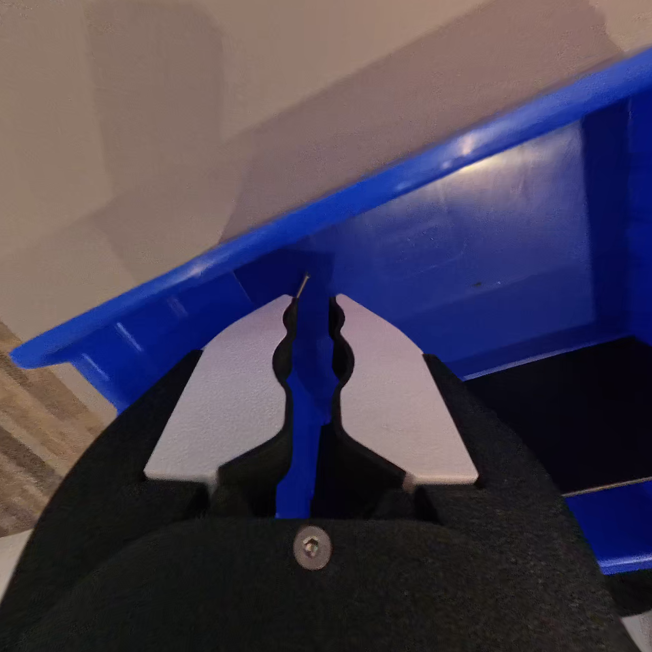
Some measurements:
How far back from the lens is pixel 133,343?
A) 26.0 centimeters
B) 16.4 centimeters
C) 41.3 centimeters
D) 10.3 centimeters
D)
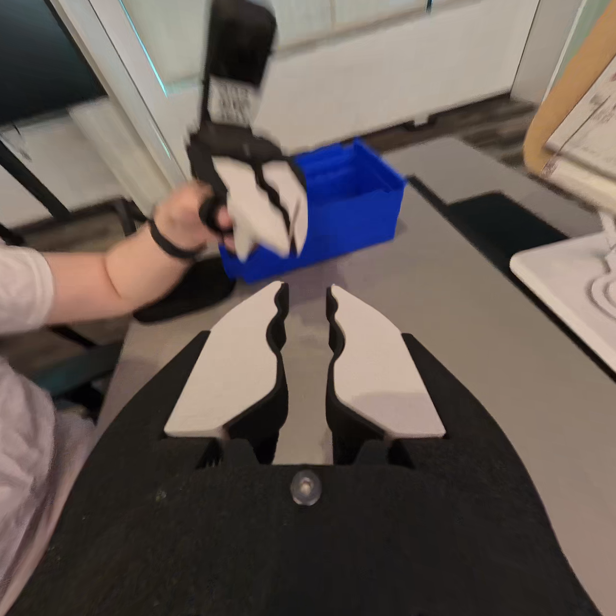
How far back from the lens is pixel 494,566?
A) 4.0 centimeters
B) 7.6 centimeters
A)
